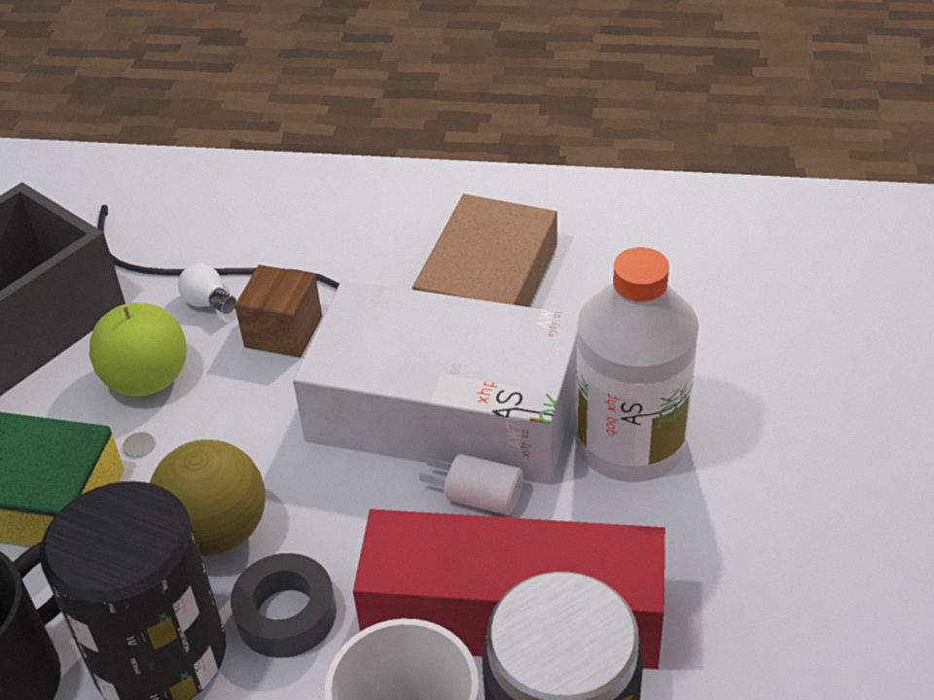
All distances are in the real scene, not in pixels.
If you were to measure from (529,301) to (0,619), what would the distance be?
39.1 cm

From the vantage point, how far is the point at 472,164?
103.9cm

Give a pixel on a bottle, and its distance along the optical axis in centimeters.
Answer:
(634, 370), 74.7 centimeters

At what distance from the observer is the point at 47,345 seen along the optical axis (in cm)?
90.2

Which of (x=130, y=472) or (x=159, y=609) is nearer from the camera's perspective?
(x=159, y=609)

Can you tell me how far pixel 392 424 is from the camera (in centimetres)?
81.5

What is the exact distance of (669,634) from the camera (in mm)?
740

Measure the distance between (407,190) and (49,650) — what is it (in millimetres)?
447

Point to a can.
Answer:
[134,592]

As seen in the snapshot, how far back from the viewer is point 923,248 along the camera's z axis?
0.950 metres

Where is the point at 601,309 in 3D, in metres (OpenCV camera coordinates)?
(0.075, -0.022, 0.753)

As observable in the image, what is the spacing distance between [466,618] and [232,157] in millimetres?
489

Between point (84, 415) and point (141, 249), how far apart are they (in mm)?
162

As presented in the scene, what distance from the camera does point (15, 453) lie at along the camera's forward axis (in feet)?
2.623

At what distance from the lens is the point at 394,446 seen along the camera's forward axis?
829 millimetres

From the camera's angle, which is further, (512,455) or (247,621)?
(512,455)

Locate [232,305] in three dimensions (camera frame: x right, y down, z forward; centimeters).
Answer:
(-15.9, -3.0, 92.1)

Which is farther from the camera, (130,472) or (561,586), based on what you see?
(130,472)

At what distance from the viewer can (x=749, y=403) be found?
0.855 meters
